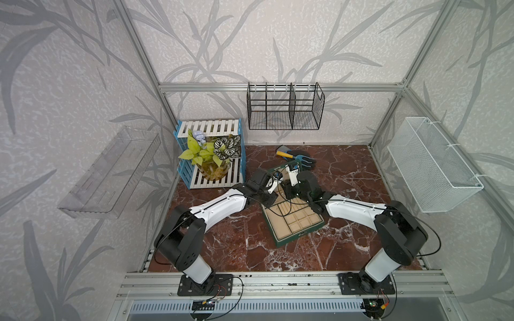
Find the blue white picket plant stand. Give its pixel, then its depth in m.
(190, 173), 1.058 m
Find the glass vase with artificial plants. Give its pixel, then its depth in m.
(212, 156), 0.851 m
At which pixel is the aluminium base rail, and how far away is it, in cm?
(255, 296), 73.4 cm
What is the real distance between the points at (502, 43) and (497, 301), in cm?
77.0
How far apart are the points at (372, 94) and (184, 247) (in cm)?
107.3
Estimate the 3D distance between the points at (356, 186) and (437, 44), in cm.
68.9
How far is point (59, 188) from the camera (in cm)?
53.2
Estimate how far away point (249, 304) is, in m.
0.715
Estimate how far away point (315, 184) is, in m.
0.691
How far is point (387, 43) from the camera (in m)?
0.836
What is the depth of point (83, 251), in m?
0.609
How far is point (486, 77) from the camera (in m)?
0.624
